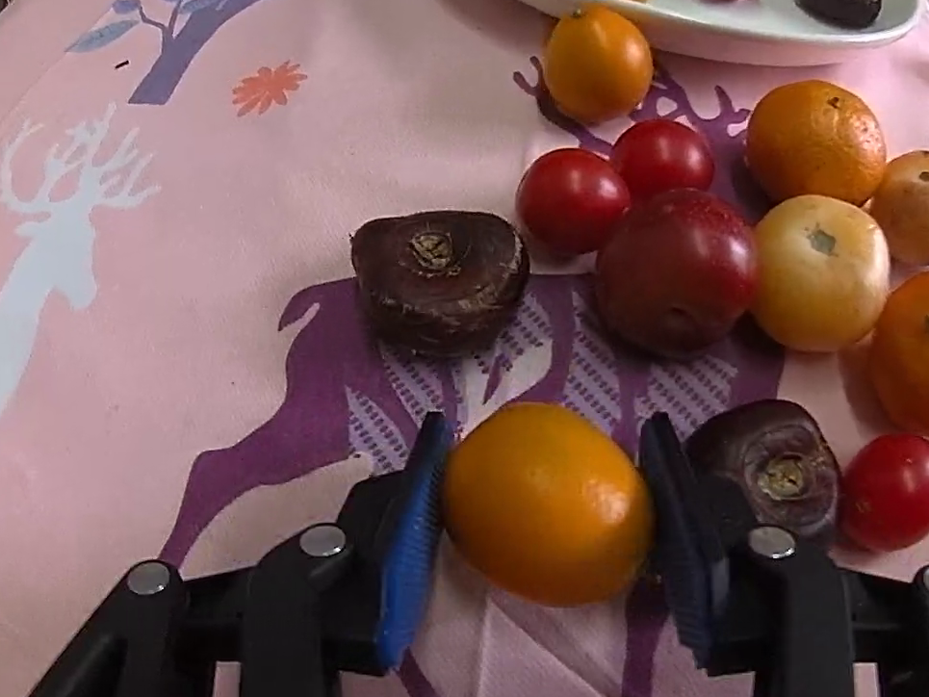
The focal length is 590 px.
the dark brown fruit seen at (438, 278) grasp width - 4.2cm
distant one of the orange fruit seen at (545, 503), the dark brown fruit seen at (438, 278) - the dark brown fruit
